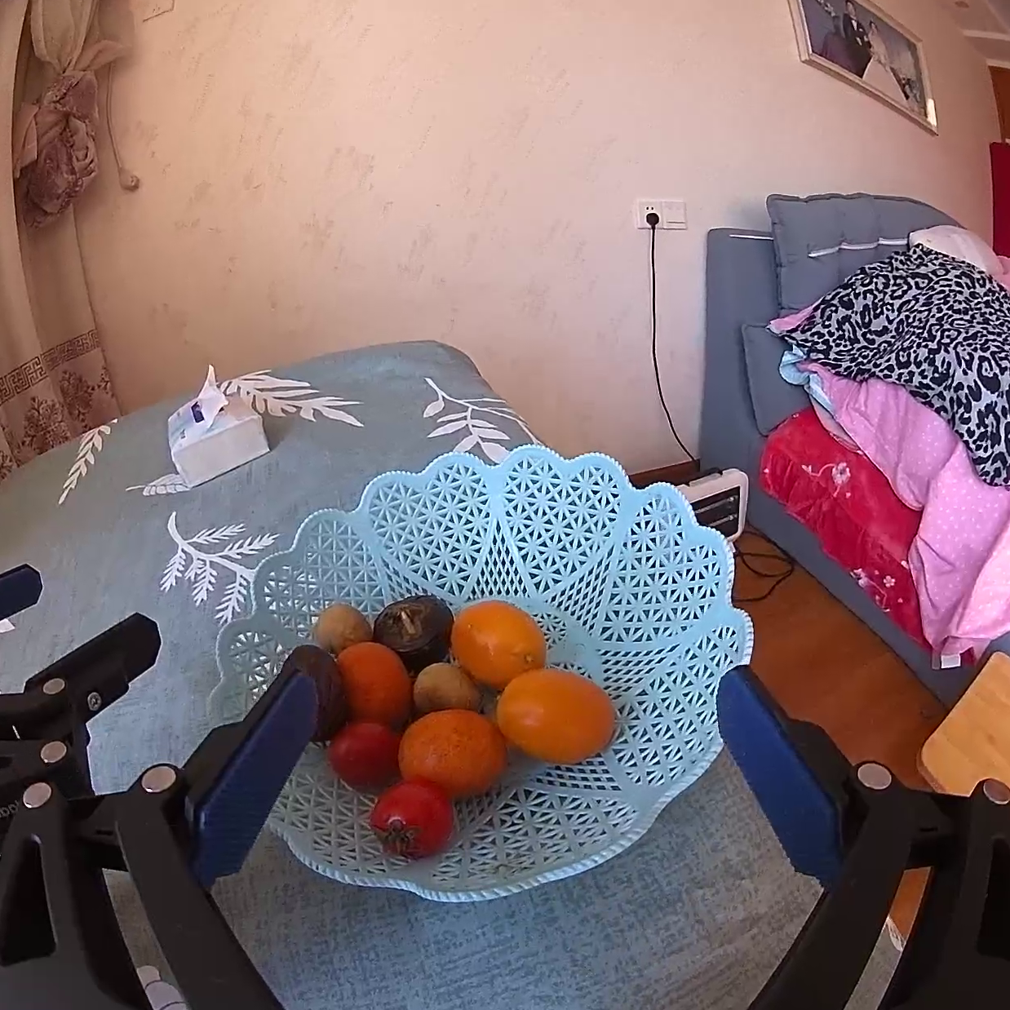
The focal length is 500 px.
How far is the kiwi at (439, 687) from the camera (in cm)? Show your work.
Actual span: about 2.6 cm
Edges: (413, 690), (476, 685)
Span in pixels = sqrt((476 - 413)^2 + (690 - 685)^2) = 63 px
Depth = focal length * actual span / span in pixels = 500 * 2.6 / 63 = 20.6 cm
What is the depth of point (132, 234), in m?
0.785
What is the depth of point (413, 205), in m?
1.001
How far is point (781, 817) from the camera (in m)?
0.071
